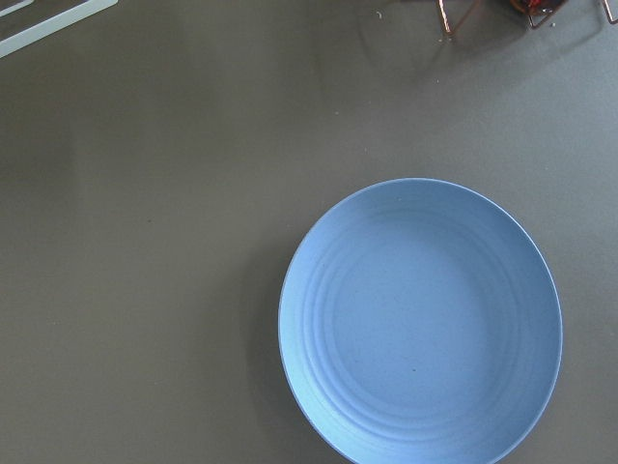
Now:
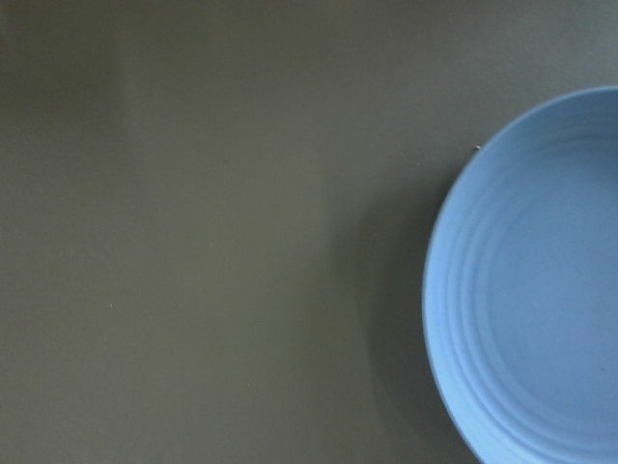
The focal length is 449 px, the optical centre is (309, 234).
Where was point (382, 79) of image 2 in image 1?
[266, 166]
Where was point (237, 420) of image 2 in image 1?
[147, 409]
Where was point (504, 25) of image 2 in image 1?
[351, 133]
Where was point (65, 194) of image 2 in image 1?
[29, 239]
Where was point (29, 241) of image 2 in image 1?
out of view
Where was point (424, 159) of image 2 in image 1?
[293, 222]
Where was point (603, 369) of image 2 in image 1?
[415, 372]
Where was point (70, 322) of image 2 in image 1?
[25, 333]
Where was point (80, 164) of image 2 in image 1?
[42, 218]
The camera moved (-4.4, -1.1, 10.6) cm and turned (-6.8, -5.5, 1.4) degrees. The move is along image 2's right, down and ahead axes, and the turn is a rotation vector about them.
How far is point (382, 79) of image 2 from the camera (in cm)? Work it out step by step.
In image 1: (266, 166)
Lens distortion: small
With the camera's turn undone = (266, 166) rotated by (6.8, 5.5, -1.4) degrees = (306, 111)
Shift in x = 306 − 382 = -76 px
Pixels from centre = 306 − 309 = -3 px
Depth = (focal length × move right − pixels from centre × move ahead) / shift = (449 × (-4.4) − (-3) × 10.6) / (-76) = (-1975.6 − (-31.8)) / (-76) = -1943.8 / (-76) = 25.6 cm
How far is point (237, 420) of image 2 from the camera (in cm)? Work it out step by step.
In image 1: (147, 409)
Lens distortion: small
With the camera's turn undone = (147, 409) rotated by (6.8, 5.5, -1.4) degrees = (203, 349)
Shift in y = 349 − 420 = -71 px
Pixels from centre = 349 − 234 = 115 px
Depth = (focal length × move down − pixels from centre × move ahead) / shift = (449 × (-1.1) − 115 × 10.6) / (-71) = (-493.9 − 1219) / (-71) = -1712.9 / (-71) = 24.1 cm
